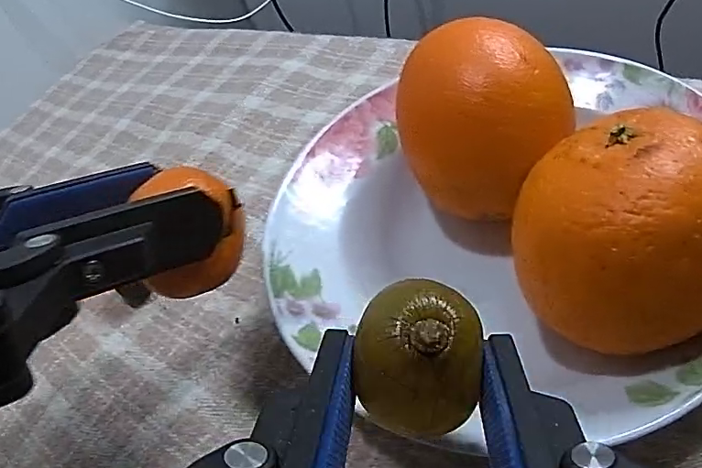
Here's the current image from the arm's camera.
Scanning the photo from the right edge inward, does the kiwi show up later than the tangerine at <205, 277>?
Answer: no
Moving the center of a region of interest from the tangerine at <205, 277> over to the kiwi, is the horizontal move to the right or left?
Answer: right
